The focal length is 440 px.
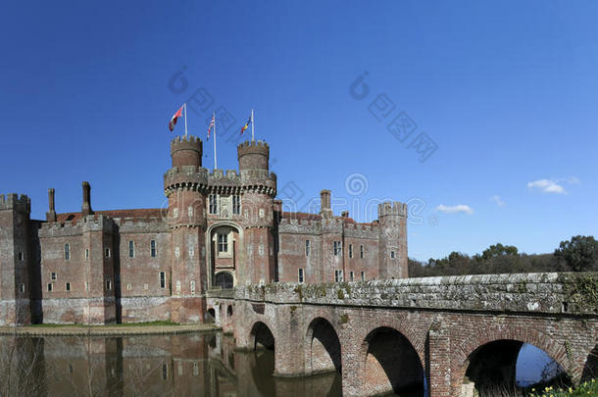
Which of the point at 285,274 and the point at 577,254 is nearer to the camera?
the point at 285,274

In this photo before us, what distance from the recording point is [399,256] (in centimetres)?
5100

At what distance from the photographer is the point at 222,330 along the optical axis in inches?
1508

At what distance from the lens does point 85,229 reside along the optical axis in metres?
43.7

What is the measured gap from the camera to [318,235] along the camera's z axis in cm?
4962

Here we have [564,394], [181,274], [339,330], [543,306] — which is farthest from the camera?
[181,274]

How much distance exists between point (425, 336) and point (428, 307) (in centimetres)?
100

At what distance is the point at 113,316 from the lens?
4328cm

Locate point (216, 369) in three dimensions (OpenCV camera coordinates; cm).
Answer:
(-470, 969, 2525)

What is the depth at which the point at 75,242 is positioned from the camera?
46.0 meters

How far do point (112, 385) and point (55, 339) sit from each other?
59.8 ft

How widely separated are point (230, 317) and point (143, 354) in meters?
9.38

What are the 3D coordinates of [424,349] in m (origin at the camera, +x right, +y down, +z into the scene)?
(3.90, 4.67, 13.77)

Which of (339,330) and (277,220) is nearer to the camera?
(339,330)

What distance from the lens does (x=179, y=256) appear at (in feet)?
138

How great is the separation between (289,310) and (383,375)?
5.63 meters

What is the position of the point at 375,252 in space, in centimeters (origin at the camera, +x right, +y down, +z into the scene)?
(928, 650, 5362)

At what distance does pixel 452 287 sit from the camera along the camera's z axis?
12766mm

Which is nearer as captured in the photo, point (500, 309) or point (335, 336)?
point (500, 309)

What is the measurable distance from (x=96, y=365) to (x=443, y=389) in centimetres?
2123

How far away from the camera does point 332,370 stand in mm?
22859

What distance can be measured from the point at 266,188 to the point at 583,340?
115 ft

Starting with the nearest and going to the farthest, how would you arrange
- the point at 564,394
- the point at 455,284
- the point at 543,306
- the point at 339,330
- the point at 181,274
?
the point at 564,394 → the point at 543,306 → the point at 455,284 → the point at 339,330 → the point at 181,274
